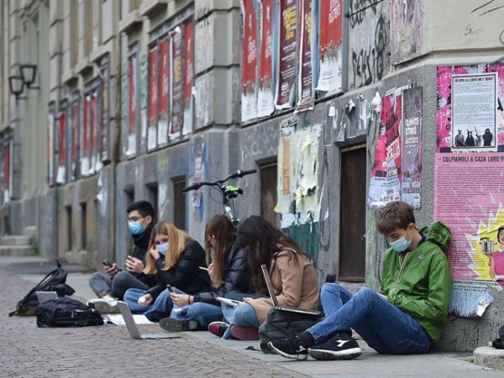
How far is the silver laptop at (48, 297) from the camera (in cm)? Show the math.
Endpoints: (37, 298), (56, 292)
Real size ≈ 19.9 cm
Size in the image = sqrt((56 - 37)^2 + (298 - 292)^2) = 20 px
Focal length ≈ 1360 px
Distance = focal length * real size / size in the image = 1360 * 19.9 / 20 = 1353.2 cm
